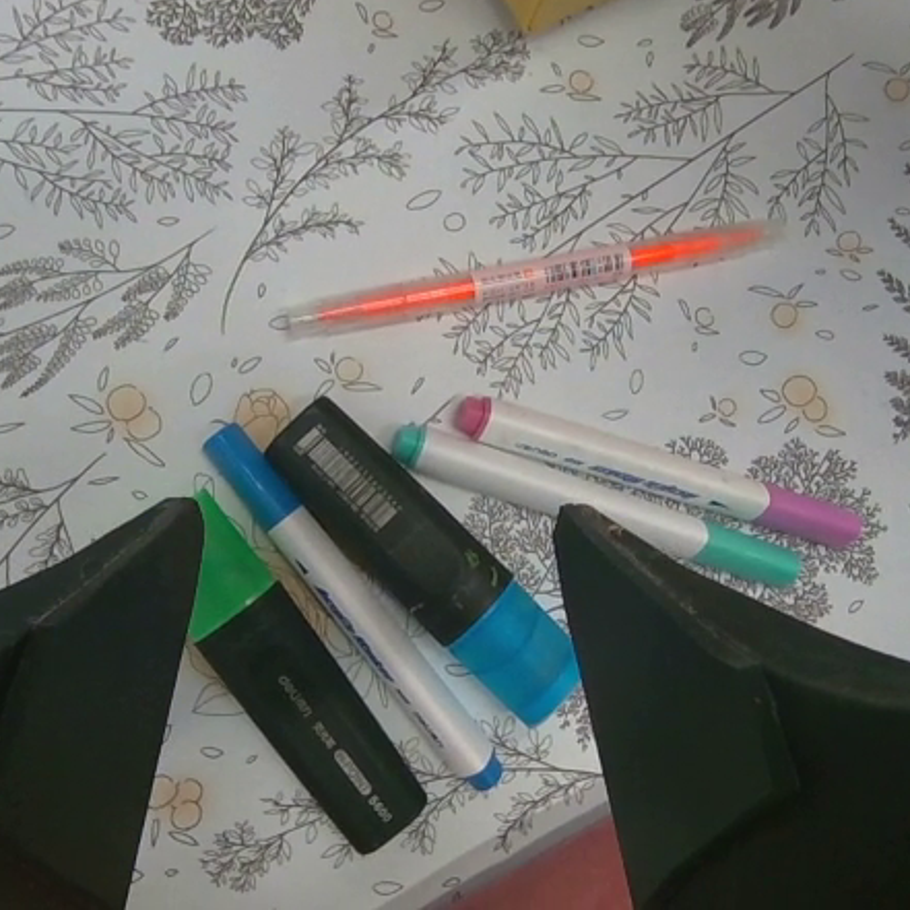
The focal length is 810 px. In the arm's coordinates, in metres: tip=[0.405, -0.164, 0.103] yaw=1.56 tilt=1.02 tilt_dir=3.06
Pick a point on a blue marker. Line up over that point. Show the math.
Blue marker: at (339, 585)
Spot straight below the gripper: (348, 524)
Gap right in the image: about -0.002 m
Gap up in the image: about -0.016 m
Image right, in the arm's axes = (cos(yaw), sin(yaw)) = (cos(1.56), sin(1.56)) = (0.011, 1.000)
Image up, in the arm's axes = (-sin(yaw), cos(yaw)) = (-1.000, 0.011)
Move = gap right * image right + gap up * image up = -0.002 * (0.011, 1.000) + (-0.016) * (-1.000, 0.011) = (0.016, -0.002) m
Target = tip + move = (0.405, -0.164) + (0.016, -0.002) = (0.421, -0.166) m
Length of the move = sqrt(0.016^2 + (-0.002)^2) = 0.016 m
Lined up before the move (within 0.02 m)? 0.016 < 0.02, so yes
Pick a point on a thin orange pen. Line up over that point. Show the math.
Thin orange pen: at (603, 265)
Spot straight below the gripper: (348, 524)
Gap right in the image: about 0.073 m
Gap up in the image: about 0.075 m
Image right, in the arm's axes = (cos(yaw), sin(yaw)) = (cos(1.56), sin(1.56)) = (0.011, 1.000)
Image up, in the arm's axes = (-sin(yaw), cos(yaw)) = (-1.000, 0.011)
Move = gap right * image right + gap up * image up = 0.073 * (0.011, 1.000) + 0.075 * (-1.000, 0.011) = (-0.074, 0.074) m
Target = tip + move = (0.405, -0.164) + (-0.074, 0.074) = (0.331, -0.090) m
Length of the move = sqrt((-0.074)^2 + 0.074^2) = 0.105 m
Lined up before the move (within 0.02 m)? 0.105 >= 0.02, so no
